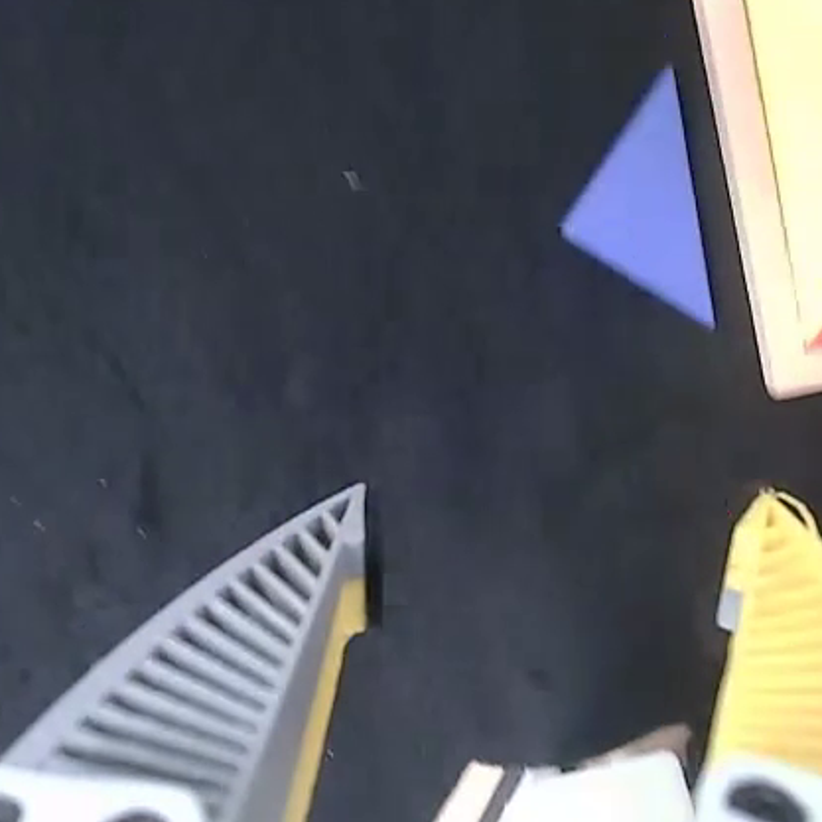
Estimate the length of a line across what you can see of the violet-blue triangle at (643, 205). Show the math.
Real size ≈ 3.3 cm
Edge pixels: (564, 218), (695, 197)
Apparent size = √((695 − 564)² + (218 − 197)²) = 133 px
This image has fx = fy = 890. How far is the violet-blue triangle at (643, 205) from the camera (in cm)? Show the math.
Depth = focal length × real size ÷ apparent size = 890 × 3.3 ÷ 133 = 22.1 cm
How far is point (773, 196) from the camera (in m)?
0.22
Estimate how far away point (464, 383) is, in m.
0.24
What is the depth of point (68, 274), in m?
0.25
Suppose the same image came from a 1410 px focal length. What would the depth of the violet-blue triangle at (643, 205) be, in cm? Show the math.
Depth = focal length × real size ÷ apparent size = 1410 × 3.3 ÷ 133 = 35.0 cm
